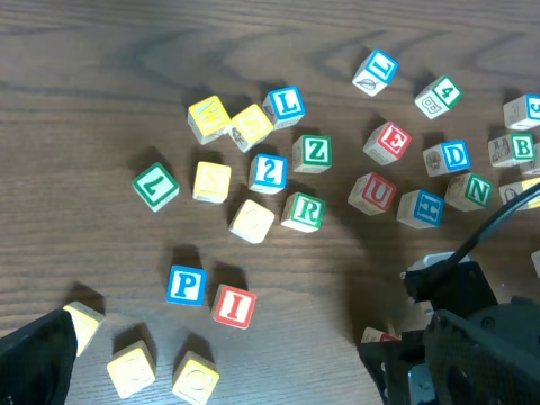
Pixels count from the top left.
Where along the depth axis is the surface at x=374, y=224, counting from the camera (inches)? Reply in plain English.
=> From the lens, the surface at x=374, y=224 is about 15.5in away.
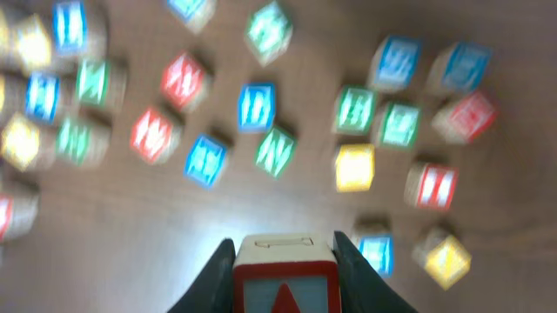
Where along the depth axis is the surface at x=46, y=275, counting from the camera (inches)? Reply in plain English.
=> From the lens, the surface at x=46, y=275 is about 12.1in away.
